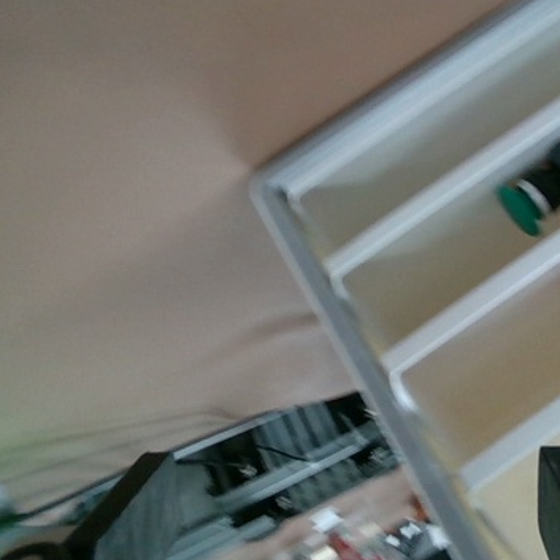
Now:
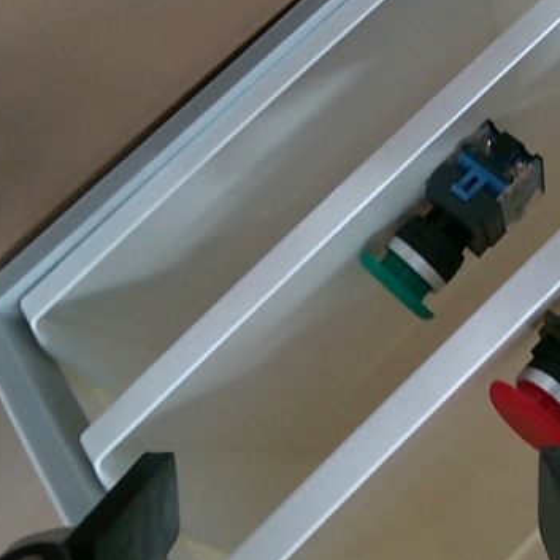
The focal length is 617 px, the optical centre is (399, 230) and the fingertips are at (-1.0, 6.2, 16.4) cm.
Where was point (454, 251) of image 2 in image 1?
out of view
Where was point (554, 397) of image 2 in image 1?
out of view
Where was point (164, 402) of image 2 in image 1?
[372, 252]
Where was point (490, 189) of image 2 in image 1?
out of view
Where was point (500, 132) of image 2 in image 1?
out of view
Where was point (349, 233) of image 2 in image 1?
[499, 169]
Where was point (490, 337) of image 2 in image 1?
out of view
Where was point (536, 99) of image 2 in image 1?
out of view
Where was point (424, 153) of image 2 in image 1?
[550, 128]
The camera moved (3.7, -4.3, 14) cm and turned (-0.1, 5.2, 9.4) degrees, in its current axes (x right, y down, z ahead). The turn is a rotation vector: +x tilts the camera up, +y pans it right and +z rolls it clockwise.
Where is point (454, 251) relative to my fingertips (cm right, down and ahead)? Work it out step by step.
Match in image 1: out of view, so can't triangulate
Estimated depth ≈ 23.8 cm
Right of the camera = (x - centre x) · depth / focal length = (454 - 399) · 23.8 / 617 = 2.1 cm
Down from the camera = (y - centre y) · depth / focal length = (251 - 230) · 23.8 / 617 = 0.8 cm
From the fingertips = (right, down, depth) - fingertips = (2.1, 0.8, 23.8) - (-1.0, 6.2, 16.4) = (3.1, -5.4, 7.4) cm
Is that point where the fingertips would close? no
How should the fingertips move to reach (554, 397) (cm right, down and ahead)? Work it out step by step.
Match in image 1: out of view, so can't triangulate
Estimated depth ≈ 22.1 cm
Right of the camera = (x - centre x) · depth / focal length = (554 - 399) · 22.1 / 617 = 5.6 cm
Down from the camera = (y - centre y) · depth / focal length = (397 - 230) · 22.1 / 617 = 6.0 cm
From the fingertips = (right, down, depth) - fingertips = (5.6, 6.0, 22.1) - (-1.0, 6.2, 16.4) = (6.6, -0.2, 5.7) cm
Is that point where the fingertips would close? no
